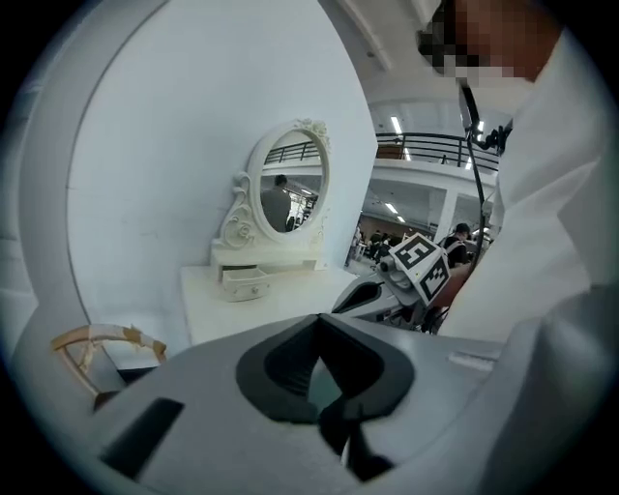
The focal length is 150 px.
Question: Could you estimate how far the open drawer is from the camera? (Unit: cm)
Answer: Roughly 46.5 cm from the viewpoint.

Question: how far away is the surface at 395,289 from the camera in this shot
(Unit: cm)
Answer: The camera is 20.3 cm from the surface at 395,289.

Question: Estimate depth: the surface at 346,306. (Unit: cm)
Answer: Maybe 22.8 cm.

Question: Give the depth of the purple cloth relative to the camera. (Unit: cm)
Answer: I can't see the purple cloth here.

